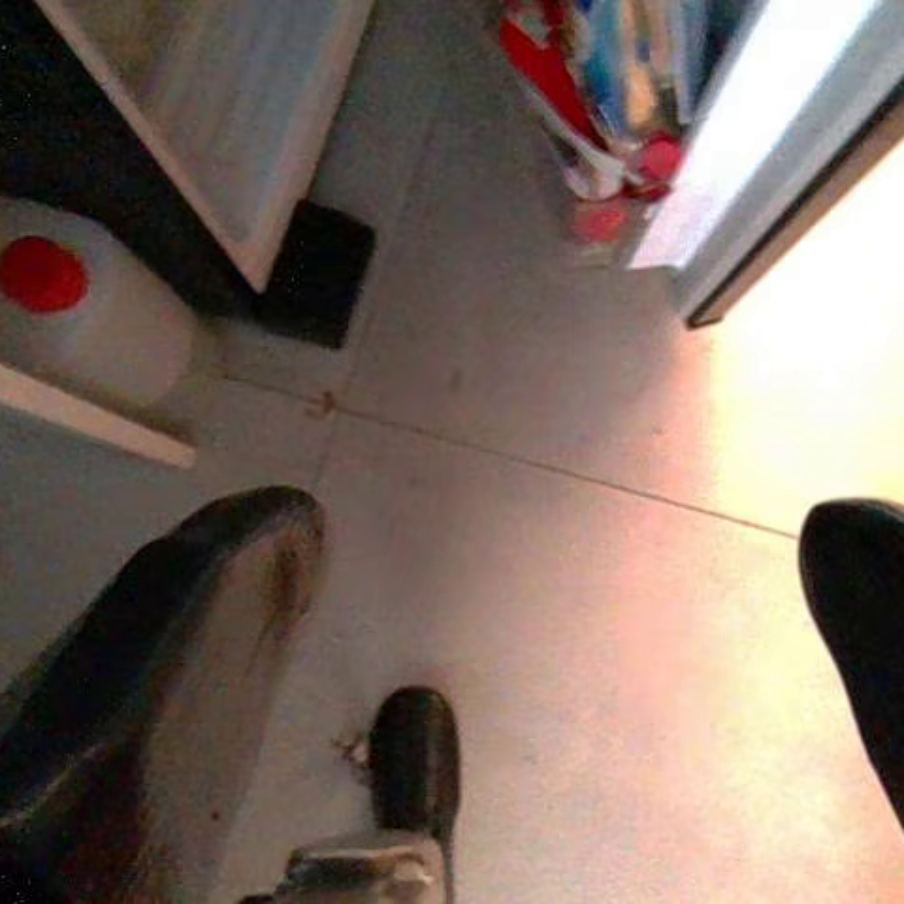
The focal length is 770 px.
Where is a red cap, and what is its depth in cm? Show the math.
Position in the image: (40, 274)
Edge pixels: (1, 256), (82, 296)
Span in the image = √((82 − 1)² + (296 − 256)²) = 90 px
Real span ≈ 5.0 cm
Distance from the camera = focal length × real span / span in the image = 770 × 5.0 / 90 = 42.8 cm
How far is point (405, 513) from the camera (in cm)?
64.3
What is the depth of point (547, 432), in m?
0.656
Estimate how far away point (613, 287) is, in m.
0.669
